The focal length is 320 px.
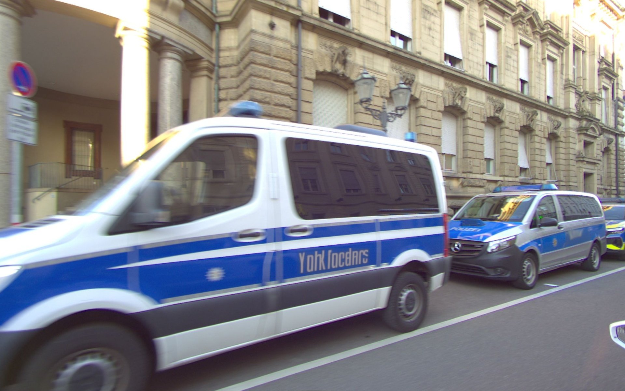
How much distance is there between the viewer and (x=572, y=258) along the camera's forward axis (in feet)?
23.9

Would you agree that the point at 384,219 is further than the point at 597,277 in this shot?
No

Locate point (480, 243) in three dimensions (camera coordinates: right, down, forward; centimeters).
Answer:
(312, 83, 602)

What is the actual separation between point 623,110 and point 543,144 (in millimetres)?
21082

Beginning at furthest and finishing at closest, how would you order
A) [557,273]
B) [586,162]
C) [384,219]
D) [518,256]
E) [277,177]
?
[586,162], [557,273], [518,256], [384,219], [277,177]

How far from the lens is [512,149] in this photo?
723 inches

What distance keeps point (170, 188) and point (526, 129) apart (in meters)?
22.8

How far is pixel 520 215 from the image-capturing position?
6.27 meters

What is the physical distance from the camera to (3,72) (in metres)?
3.78

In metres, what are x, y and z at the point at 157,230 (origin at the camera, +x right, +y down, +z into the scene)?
(-1.16, 0.23, 2.36)

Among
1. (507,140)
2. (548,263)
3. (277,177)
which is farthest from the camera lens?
(507,140)

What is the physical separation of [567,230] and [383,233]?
5.68 m

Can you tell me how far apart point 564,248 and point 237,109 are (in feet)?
24.5

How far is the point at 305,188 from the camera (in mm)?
3116

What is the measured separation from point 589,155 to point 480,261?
952 inches

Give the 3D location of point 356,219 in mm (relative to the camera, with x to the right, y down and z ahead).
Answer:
(448, 224, 3442)

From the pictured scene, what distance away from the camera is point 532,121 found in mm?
19554

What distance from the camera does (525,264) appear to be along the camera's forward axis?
6.07 meters

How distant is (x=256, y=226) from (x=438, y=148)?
44.7ft

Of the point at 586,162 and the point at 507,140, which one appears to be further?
the point at 586,162

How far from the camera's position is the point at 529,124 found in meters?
19.4

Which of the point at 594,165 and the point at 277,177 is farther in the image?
the point at 594,165

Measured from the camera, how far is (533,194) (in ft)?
21.8
